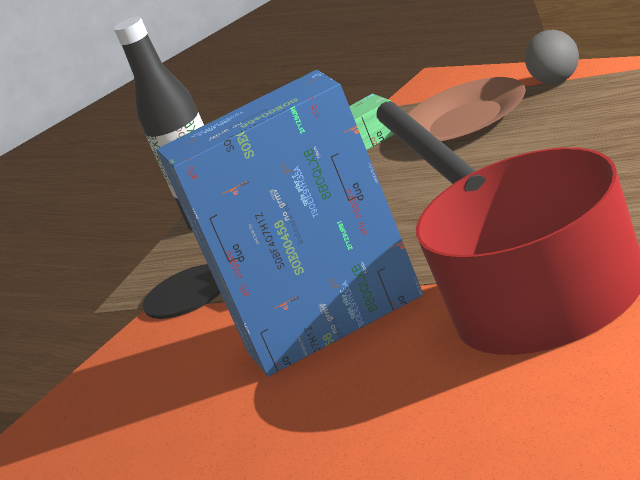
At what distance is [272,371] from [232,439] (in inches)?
3.59

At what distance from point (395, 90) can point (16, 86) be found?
123.3 cm

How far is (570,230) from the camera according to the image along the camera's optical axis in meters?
1.345

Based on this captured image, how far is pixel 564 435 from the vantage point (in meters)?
1.274

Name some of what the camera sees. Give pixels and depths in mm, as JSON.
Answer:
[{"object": "plate", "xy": [468, 107], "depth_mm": 1870}, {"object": "ball", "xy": [551, 56], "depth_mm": 1813}]

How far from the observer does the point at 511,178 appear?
149.9cm

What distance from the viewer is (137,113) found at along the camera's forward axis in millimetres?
1813

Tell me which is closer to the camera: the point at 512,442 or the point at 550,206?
the point at 512,442

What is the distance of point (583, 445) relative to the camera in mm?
1255

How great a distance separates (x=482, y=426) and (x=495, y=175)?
0.862ft

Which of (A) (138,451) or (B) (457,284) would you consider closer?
(B) (457,284)

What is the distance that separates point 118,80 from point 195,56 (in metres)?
0.234

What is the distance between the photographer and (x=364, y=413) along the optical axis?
140.5 centimetres

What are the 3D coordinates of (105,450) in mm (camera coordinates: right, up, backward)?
(-185, -181, -1509)

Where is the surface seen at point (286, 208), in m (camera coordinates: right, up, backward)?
(-0.028, 0.027, -1.473)

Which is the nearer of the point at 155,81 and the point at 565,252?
the point at 565,252

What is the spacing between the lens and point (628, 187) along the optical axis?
5.182 feet

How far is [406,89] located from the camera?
199.7 cm
